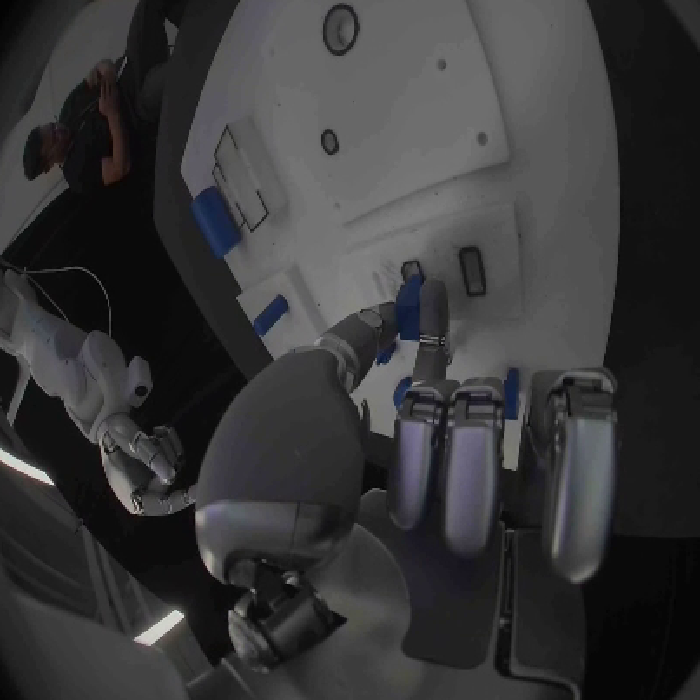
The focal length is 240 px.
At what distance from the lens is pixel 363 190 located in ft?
0.410

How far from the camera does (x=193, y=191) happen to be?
253 mm

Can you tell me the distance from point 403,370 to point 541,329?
12.5 centimetres

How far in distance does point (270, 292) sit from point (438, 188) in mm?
197

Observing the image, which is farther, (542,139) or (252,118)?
(252,118)

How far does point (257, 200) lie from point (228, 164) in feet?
0.137

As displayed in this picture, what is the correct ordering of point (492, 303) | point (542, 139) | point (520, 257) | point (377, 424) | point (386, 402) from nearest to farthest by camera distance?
point (542, 139), point (520, 257), point (492, 303), point (386, 402), point (377, 424)

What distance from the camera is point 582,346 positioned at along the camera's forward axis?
0.309 ft

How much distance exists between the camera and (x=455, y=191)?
0.335ft

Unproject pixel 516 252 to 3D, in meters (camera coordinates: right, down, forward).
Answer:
(0.079, -0.039, 0.091)

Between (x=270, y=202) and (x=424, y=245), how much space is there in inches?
4.77

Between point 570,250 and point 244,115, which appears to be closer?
point 570,250

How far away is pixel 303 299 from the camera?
0.227 m

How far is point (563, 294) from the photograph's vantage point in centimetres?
9.0

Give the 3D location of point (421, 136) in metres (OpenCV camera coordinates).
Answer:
(0.031, -0.081, 0.090)

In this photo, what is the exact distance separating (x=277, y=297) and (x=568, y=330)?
0.247 metres

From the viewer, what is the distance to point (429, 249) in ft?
0.398

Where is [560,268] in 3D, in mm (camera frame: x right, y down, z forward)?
(105, -35, 86)

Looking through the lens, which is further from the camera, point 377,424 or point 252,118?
point 377,424

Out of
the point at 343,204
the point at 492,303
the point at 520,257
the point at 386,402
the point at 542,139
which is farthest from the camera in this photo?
the point at 386,402

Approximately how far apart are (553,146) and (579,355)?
9.8cm

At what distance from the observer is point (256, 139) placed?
0.150 m

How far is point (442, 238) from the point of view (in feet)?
0.372
